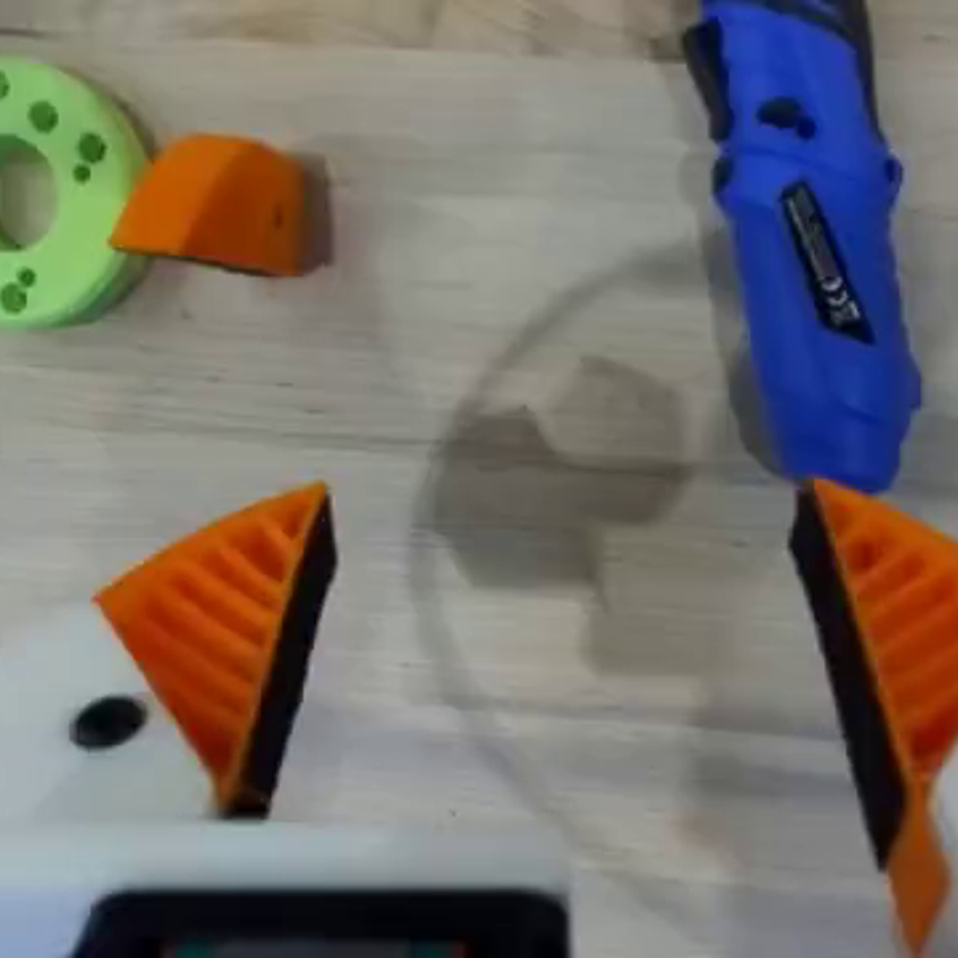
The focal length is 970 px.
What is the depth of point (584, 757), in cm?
35.1
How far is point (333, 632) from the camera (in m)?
0.35
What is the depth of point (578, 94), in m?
0.32
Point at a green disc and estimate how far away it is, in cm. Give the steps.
Position in the image: (1, 107)
Edges: (15, 59), (15, 325)
Apparent size = 325 − 59 = 266 px
True size ≈ 8.6 cm
Depth = focal length × true size / apparent size = 970 × 8.6 / 266 = 31.4 cm
